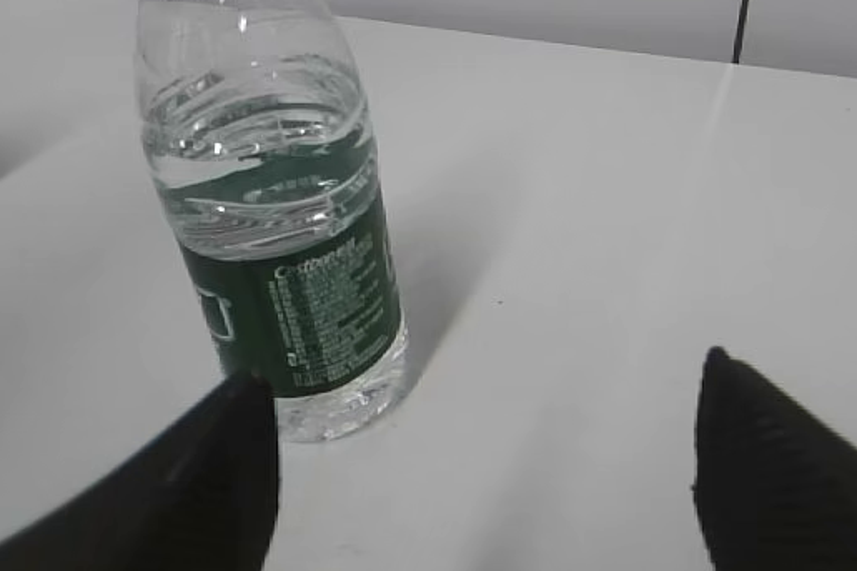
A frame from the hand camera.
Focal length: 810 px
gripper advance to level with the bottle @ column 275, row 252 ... 0.089 m.
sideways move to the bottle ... Left: 0.052 m.
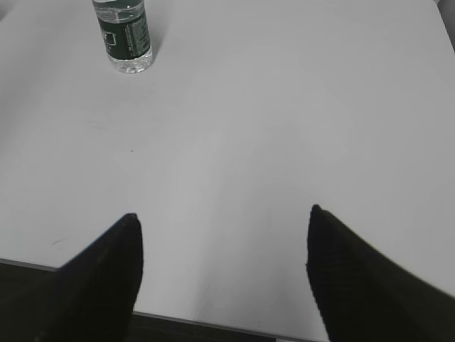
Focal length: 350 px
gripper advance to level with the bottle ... 0.338 m.
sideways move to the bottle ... Left: 0.112 m.
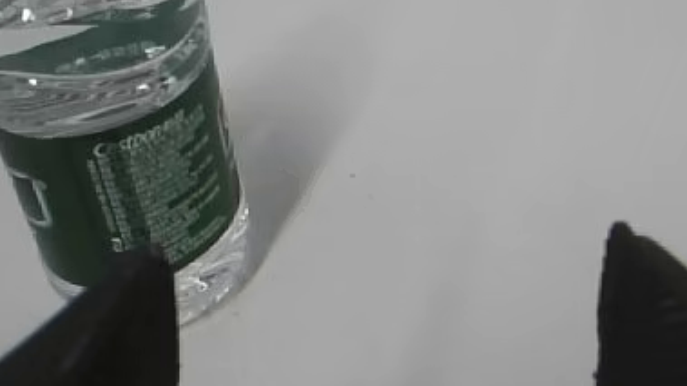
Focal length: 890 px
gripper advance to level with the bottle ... 0.089 m.
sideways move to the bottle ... Left: 0.064 m.
